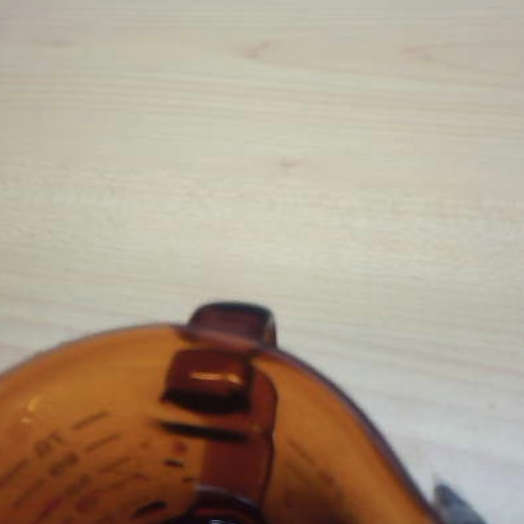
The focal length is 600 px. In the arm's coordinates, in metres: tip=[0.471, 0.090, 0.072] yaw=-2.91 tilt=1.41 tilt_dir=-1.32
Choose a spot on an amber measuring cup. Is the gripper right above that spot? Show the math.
Amber measuring cup: at (156, 452)
Spot straight below the gripper: (195, 496)
Error right in the picture ≈ -0.005 m
Error up in the picture ≈ 0.002 m
Picture right, in the arm's axes = (cos(yaw), sin(yaw)) = (cos(-2.91), sin(-2.91)) = (-0.973, -0.230)
Picture up, in the arm's axes = (-sin(yaw), cos(yaw)) = (0.230, -0.973)
Move = error right × picture right + error up × picture up = -0.005 × (-0.973, -0.230) + 0.002 × (0.230, -0.973) = (0.005, -0.001) m
New position = tip + move = (0.471, 0.090) + (0.005, -0.001) = (0.476, 0.089) m
Distance to move = √(0.005² + (-0.001)²) = 0.005 m
Lined up (within 0.02 m)? 0.005 < 0.02, so yes
